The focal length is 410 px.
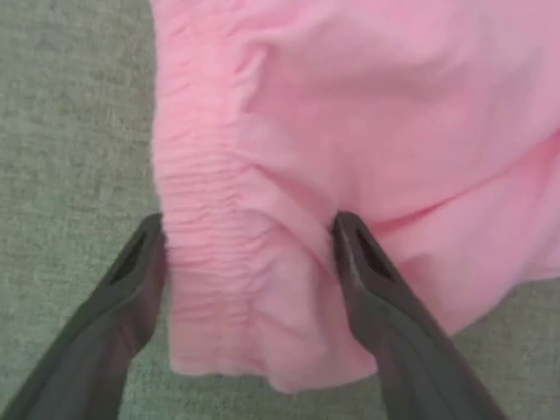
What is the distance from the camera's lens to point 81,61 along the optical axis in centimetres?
11.0

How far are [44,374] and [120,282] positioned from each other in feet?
0.07

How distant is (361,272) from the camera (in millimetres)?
85

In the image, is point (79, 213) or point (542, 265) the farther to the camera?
point (542, 265)

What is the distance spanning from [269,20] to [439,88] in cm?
5.1

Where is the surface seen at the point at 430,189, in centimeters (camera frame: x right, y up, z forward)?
(4.3, 0.6, 12.0)

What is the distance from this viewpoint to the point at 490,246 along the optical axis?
0.405ft

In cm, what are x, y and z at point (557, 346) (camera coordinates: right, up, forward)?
(9.0, -4.4, 13.9)

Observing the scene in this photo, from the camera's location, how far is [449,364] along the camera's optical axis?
0.217 feet

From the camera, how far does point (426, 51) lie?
10.9cm

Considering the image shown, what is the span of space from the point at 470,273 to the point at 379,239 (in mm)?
28

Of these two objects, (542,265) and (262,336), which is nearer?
(262,336)

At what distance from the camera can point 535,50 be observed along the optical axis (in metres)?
0.12

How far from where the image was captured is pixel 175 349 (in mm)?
109

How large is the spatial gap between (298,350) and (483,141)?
7.9 cm

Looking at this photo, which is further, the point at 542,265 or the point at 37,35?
the point at 542,265

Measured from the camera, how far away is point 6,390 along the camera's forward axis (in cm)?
11.0

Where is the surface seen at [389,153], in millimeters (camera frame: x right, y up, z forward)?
(31, 16, 118)

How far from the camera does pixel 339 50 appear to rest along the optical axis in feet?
0.34

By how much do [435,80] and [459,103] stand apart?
0.01 meters

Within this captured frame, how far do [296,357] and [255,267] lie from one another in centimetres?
2.7
